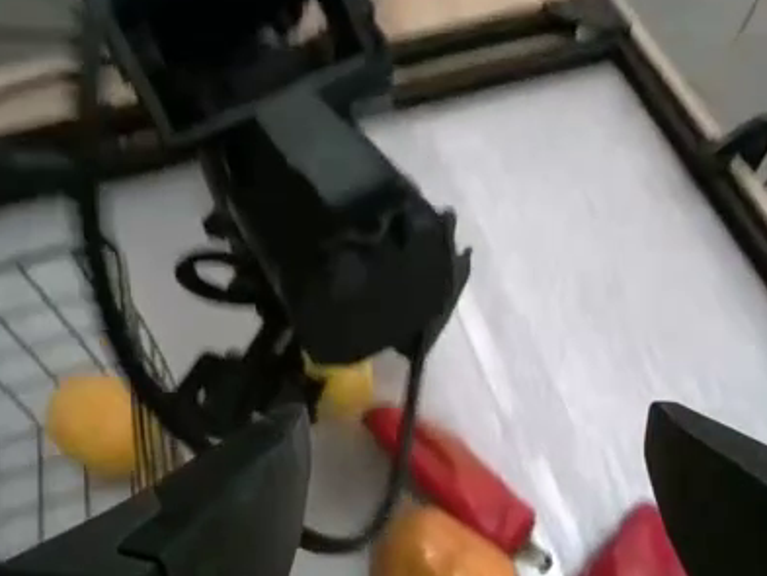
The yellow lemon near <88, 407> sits 37.3 cm from the camera.
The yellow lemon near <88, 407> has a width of 5.1 cm.
